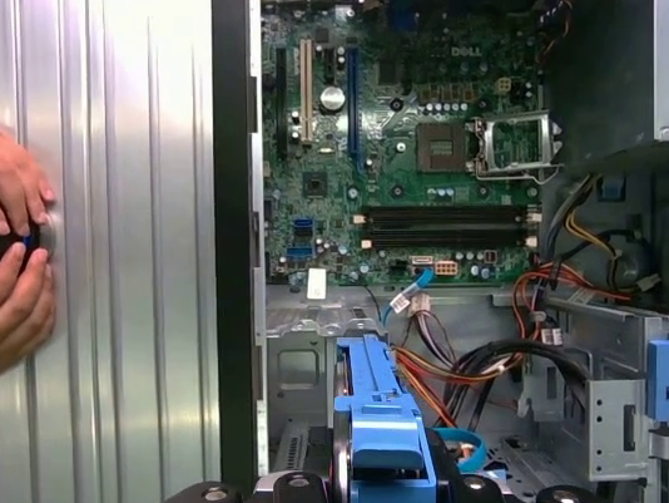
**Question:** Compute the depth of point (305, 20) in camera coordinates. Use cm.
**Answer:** 43.1 cm.

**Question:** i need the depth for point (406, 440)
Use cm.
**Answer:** Maybe 12.0 cm.

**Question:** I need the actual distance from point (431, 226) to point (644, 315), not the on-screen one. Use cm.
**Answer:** Just about 17.6 cm.

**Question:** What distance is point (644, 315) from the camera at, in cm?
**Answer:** I'd estimate 30.8 cm.

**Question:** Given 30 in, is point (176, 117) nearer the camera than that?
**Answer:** Yes

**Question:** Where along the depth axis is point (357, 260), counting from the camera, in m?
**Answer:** Looks like 0.431 m.

